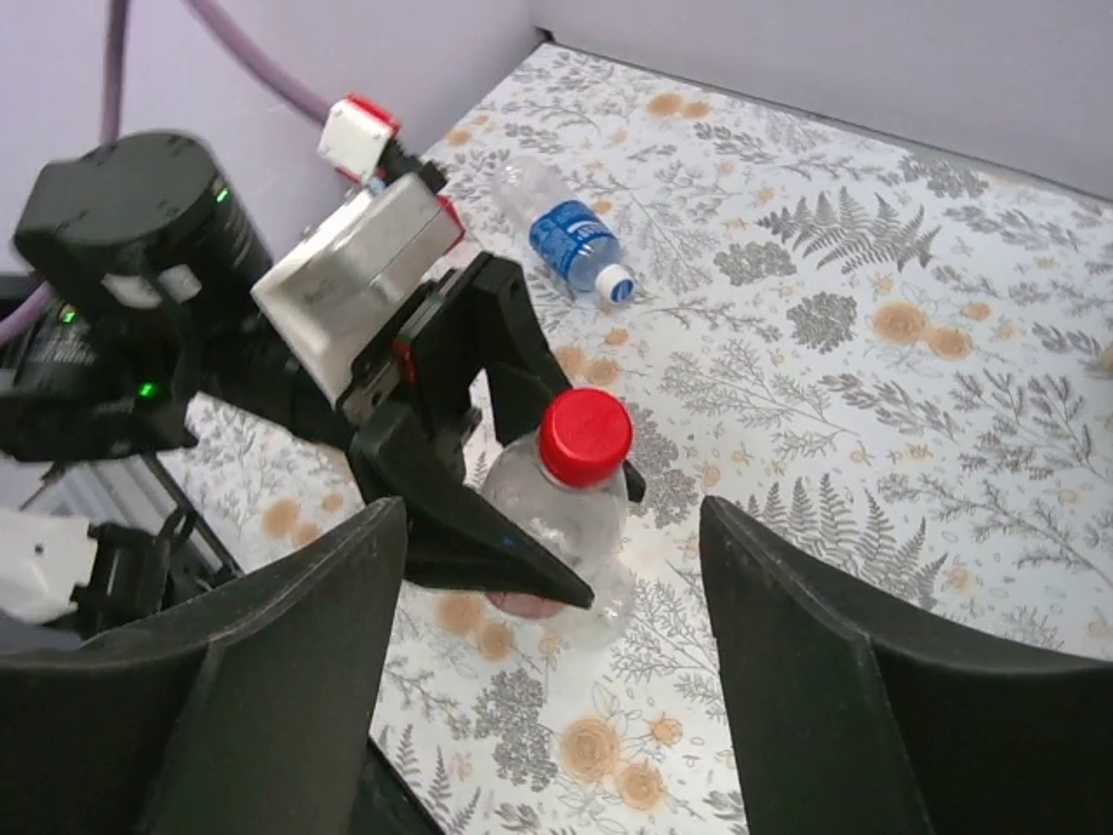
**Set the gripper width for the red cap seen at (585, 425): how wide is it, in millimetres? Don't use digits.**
Thirty-one millimetres

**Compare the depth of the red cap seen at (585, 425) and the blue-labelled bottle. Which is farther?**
The blue-labelled bottle

